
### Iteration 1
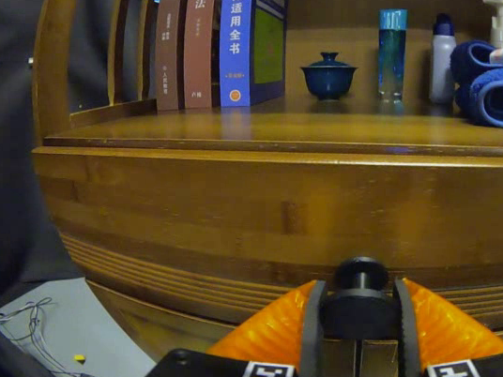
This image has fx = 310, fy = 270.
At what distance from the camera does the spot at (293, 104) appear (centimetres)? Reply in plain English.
The spot at (293, 104) appears at a camera distance of 33.3 centimetres.


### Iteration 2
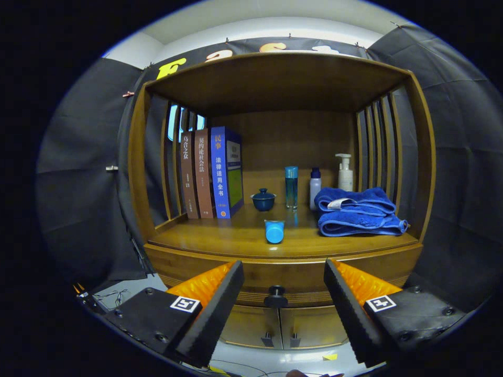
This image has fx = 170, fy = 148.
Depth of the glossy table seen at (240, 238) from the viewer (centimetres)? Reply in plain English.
The range from the camera to the glossy table seen at (240, 238) is 31.8 centimetres.

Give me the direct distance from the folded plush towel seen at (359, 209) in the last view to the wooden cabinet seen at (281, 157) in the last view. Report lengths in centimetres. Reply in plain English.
The 3D distance between the folded plush towel seen at (359, 209) in the last view and the wooden cabinet seen at (281, 157) in the last view comes to 34.6 centimetres.

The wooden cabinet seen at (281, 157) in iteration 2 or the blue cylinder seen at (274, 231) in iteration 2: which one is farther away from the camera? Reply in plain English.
When the wooden cabinet seen at (281, 157) in iteration 2 and the blue cylinder seen at (274, 231) in iteration 2 are compared by camera distance, the farther is the wooden cabinet.

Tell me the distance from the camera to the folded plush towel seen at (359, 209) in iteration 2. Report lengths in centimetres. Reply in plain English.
The distance between the lens and the folded plush towel seen at (359, 209) in iteration 2 is 26.6 centimetres.

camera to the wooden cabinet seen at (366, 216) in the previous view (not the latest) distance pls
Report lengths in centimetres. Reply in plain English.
The wooden cabinet seen at (366, 216) in the previous view (not the latest) is at a depth of 13.8 centimetres.

